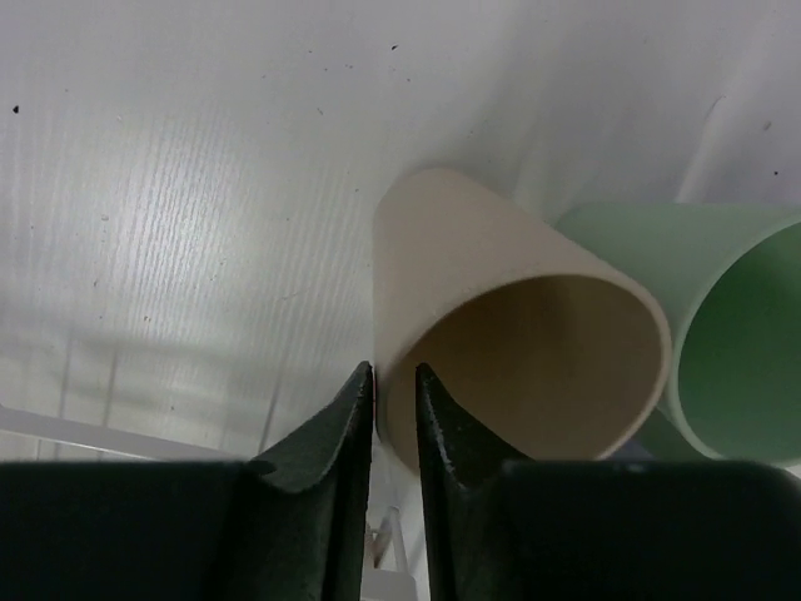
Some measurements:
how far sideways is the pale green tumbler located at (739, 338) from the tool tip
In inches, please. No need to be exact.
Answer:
6 inches to the right
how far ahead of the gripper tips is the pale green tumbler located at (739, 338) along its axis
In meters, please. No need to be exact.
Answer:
around 0.04 meters
